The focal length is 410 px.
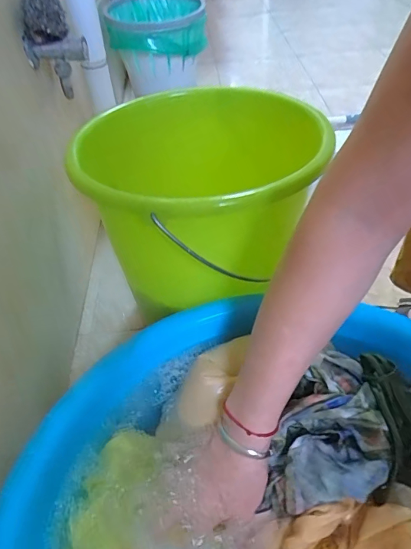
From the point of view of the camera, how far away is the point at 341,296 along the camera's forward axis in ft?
1.032

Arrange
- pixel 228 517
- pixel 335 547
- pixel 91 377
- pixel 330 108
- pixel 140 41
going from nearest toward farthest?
pixel 335 547, pixel 228 517, pixel 91 377, pixel 140 41, pixel 330 108

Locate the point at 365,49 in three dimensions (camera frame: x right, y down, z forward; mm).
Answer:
(574, -805, 1489)

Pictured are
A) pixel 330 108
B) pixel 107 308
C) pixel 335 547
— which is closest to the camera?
pixel 335 547

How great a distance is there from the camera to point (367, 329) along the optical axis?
17.35 inches

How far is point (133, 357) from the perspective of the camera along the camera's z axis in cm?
45.2

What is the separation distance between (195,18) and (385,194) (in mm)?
963

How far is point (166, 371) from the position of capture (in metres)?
0.453

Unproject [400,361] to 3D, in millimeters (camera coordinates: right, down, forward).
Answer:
(204, 91, 435)

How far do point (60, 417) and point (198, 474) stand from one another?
14.6 cm

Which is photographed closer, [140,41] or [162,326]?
[162,326]

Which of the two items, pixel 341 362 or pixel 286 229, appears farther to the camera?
pixel 286 229

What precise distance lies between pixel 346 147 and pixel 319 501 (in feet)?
0.909

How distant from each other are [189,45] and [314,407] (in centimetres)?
99.8

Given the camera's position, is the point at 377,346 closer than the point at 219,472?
No

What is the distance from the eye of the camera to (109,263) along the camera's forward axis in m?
0.809

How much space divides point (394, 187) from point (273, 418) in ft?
0.697

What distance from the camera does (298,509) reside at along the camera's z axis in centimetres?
34.7

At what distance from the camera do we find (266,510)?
36.9 cm

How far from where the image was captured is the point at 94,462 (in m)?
0.404

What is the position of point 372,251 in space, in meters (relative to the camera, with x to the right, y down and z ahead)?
(0.121, -0.017, 0.301)

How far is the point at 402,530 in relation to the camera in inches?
13.28

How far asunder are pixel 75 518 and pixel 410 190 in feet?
1.270
